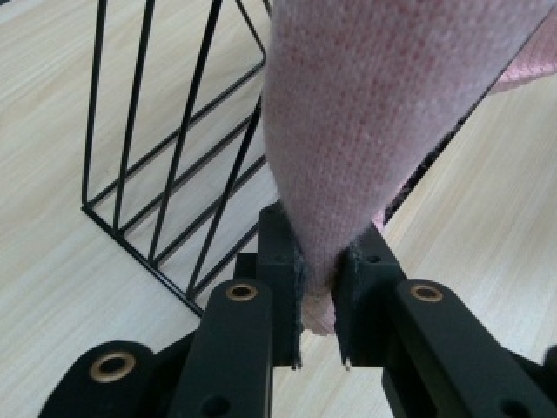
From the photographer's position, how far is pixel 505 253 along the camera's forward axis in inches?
10.36

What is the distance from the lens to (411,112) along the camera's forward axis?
0.059m

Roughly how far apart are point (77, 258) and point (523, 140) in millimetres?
349

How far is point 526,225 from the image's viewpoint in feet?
0.901

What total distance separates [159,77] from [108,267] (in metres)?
0.165

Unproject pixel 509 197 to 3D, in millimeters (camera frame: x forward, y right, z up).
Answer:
(284, 174, 9)

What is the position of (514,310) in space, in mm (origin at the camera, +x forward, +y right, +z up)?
(245, 154, -66)

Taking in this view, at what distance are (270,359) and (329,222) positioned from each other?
3.1 cm

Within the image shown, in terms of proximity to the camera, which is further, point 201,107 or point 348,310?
point 201,107

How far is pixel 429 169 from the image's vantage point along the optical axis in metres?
0.288

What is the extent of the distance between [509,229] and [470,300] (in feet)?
0.219

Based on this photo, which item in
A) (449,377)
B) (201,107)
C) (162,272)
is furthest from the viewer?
(201,107)

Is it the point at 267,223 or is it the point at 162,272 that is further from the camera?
the point at 162,272

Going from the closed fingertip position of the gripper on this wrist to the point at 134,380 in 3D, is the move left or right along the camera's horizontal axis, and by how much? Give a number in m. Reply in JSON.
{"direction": "left", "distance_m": 0.030}

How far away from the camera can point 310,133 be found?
0.228 ft

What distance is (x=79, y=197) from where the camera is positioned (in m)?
0.256

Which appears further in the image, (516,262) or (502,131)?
(502,131)

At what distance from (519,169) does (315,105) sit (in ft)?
0.972

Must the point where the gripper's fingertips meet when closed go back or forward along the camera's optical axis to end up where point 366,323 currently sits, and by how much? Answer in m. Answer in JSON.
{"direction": "back", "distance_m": 0.033}

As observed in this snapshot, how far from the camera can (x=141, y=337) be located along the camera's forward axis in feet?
0.717

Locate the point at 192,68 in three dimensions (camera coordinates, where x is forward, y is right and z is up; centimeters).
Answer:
(32.0, -7.3, 11.9)

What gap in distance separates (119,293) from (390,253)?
0.194 metres

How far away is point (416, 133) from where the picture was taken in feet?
0.201

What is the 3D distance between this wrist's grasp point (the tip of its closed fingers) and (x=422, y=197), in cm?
19.2

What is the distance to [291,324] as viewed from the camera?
84 millimetres

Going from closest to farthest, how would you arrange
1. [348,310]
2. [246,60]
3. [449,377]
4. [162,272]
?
[449,377] → [348,310] → [162,272] → [246,60]

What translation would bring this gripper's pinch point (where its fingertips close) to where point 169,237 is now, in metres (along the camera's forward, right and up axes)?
(0.134, -0.081, -0.011)
